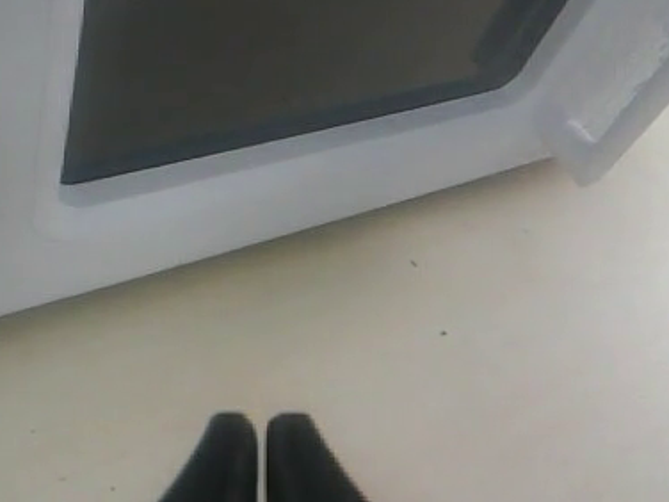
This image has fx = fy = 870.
### Farther one, the spot at pixel column 641, row 372 or the spot at pixel column 424, row 41?
1: the spot at pixel column 424, row 41
2: the spot at pixel column 641, row 372
2

### Distance of the spot at pixel column 18, row 365 from camera < 100 mm?
1: Yes
2: No
2

### What's farther from the viewpoint: the spot at pixel column 648, row 283 or the spot at pixel column 588, row 495?
1: the spot at pixel column 648, row 283
2: the spot at pixel column 588, row 495
1

